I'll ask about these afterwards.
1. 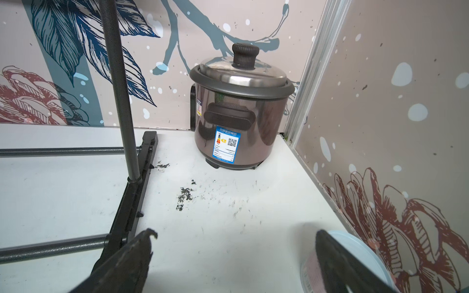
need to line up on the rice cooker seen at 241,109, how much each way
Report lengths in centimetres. Right: 1.1 centimetres, up: 1.6 centimetres
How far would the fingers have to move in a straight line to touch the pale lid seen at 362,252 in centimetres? Approximately 19.8 centimetres
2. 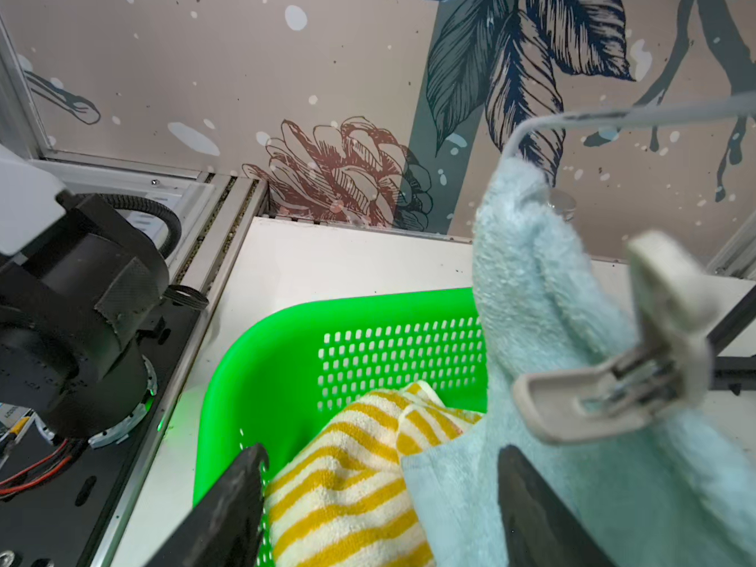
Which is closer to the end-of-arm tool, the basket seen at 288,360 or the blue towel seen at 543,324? The blue towel
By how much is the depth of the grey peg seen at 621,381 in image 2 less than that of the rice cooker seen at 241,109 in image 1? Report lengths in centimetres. 18.3 centimetres
